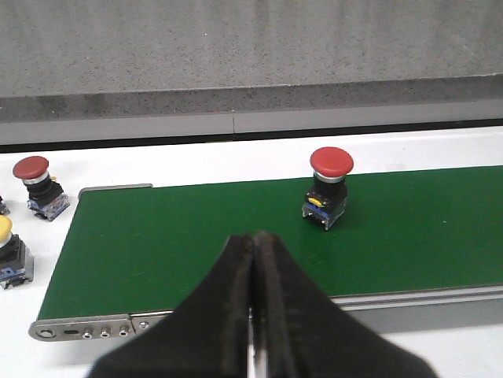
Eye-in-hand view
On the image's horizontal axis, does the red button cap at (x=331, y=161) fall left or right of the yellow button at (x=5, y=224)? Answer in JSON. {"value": "right"}
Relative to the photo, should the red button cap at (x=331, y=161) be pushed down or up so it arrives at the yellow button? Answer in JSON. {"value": "down"}
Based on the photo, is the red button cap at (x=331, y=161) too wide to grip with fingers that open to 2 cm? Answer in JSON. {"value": true}
